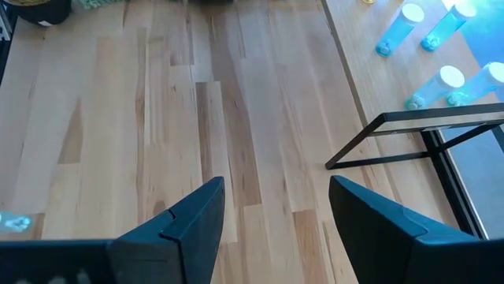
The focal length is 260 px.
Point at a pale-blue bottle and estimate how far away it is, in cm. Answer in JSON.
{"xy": [450, 20], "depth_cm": 31.1}
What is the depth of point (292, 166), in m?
0.423
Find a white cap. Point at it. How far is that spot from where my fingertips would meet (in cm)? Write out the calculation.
Where the fingertips would meet: at (282, 185), depth ≈ 10.9 cm
White cap: at (412, 15), depth ≈ 28.6 cm
Ahead = object depth - fingertip depth = 28.6 - 10.9 = 17.7 cm
Right of the fingertips ≈ 16.5 cm
Down from the fingertips ≈ -16.1 cm
Straight-line distance = √(ahead² + right² + down²) = √(17.7² + 16.5² + (-16.1)²) = 29.1 cm
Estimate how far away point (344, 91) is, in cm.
49.2
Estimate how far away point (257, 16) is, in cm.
53.6
